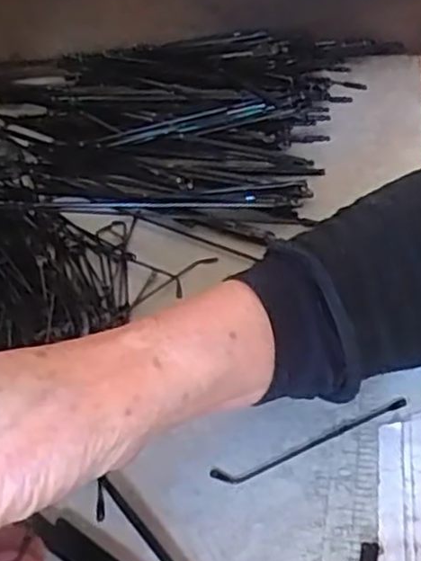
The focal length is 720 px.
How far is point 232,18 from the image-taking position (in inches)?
22.87

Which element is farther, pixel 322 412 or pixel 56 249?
pixel 56 249

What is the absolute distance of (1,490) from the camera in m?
0.22

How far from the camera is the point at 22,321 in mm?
370

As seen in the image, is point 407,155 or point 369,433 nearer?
point 369,433

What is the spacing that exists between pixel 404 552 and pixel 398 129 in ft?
1.00

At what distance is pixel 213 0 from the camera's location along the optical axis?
0.58 meters

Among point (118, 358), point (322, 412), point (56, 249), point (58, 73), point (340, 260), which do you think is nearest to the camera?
point (118, 358)

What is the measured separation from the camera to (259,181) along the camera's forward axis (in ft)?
1.45

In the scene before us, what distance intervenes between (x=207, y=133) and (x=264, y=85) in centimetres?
5.9

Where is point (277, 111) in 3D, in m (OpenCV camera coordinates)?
(0.046, -0.115, 0.480)

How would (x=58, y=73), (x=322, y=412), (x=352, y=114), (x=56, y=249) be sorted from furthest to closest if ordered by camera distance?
(x=58, y=73) → (x=352, y=114) → (x=56, y=249) → (x=322, y=412)

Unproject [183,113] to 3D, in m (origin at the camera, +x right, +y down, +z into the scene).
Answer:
(-0.019, -0.118, 0.499)

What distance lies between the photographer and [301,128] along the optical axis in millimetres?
485

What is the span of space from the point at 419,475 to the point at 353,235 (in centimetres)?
9.7

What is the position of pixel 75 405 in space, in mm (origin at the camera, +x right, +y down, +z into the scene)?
(-42, 38, 229)

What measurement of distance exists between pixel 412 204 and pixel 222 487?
13.8cm

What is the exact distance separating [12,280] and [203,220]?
0.366 feet

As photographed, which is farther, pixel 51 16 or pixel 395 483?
pixel 51 16

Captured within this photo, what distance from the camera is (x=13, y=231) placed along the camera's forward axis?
42.6 cm

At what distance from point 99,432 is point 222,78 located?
0.35 meters

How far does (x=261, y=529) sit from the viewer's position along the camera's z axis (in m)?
0.28

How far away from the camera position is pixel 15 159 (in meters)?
0.51
